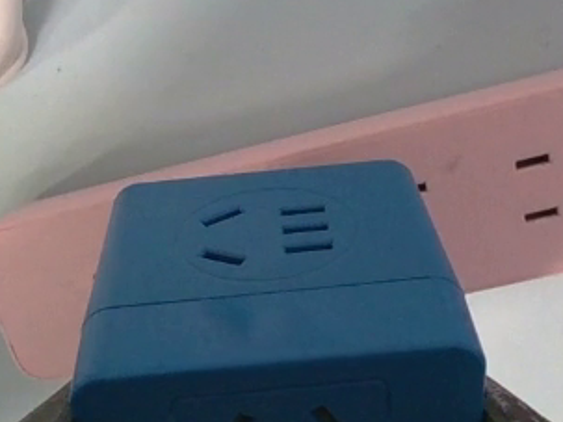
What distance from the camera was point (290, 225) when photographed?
0.453 ft

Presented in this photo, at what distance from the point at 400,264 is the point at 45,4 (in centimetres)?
12.8

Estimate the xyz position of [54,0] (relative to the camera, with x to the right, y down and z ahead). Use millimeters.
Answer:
(-57, -52, 207)

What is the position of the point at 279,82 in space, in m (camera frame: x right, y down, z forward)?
(0.000, -0.032, 0.208)

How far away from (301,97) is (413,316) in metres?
0.104

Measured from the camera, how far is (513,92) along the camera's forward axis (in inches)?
7.20

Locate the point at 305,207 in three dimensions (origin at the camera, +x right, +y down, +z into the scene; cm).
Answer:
(0.4, 0.0, 14.3)

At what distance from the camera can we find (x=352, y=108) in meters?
0.208

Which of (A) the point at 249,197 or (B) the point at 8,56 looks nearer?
(A) the point at 249,197

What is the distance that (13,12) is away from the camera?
0.187m

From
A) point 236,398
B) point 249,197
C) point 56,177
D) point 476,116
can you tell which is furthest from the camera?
point 56,177

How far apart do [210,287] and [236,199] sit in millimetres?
27

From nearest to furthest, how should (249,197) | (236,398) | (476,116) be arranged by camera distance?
(236,398)
(249,197)
(476,116)

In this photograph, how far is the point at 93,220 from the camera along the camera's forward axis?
0.197 meters

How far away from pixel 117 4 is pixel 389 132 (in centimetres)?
7.6

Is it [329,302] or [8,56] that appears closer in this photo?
[329,302]

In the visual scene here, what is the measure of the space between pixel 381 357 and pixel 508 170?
0.288 feet

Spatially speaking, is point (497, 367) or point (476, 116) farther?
point (497, 367)

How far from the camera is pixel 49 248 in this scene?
0.199m

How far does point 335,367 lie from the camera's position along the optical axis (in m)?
0.110

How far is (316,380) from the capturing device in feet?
0.361

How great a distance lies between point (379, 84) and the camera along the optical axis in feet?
0.675

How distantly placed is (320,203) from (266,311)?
0.031 m
